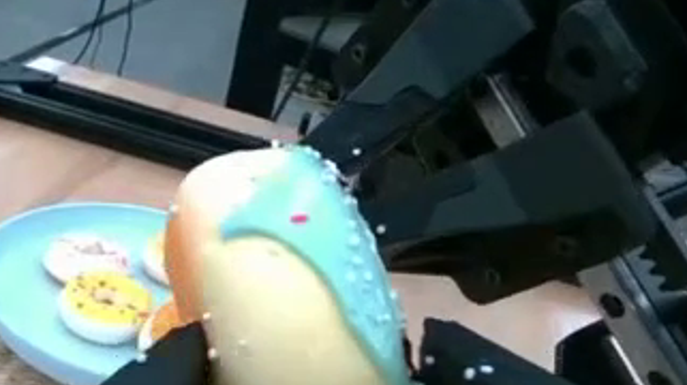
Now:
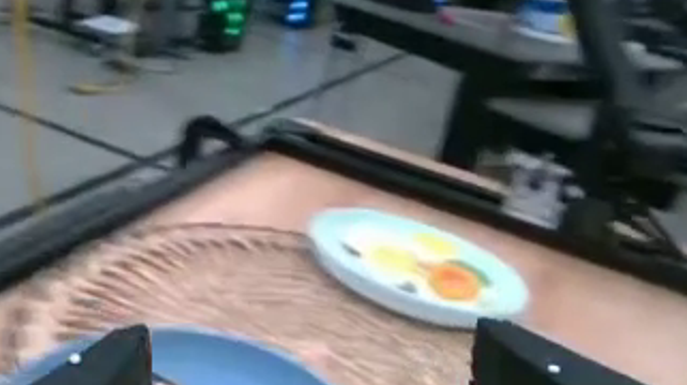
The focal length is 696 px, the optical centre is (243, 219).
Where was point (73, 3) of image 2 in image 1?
out of view
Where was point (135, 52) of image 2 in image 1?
out of view
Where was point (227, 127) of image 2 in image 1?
out of view
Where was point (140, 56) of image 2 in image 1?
out of view
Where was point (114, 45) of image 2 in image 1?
out of view
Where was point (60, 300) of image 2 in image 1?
out of view
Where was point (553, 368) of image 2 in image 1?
on the gripper
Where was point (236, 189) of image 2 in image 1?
out of view
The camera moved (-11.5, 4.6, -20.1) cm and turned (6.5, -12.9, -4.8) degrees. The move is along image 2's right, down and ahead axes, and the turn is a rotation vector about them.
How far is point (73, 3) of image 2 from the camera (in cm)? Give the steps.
Same point in image 1: out of view, so can't triangulate
Depth: about 428.4 cm
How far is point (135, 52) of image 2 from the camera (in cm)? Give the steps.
Same point in image 1: out of view, so can't triangulate
Depth: about 429.9 cm
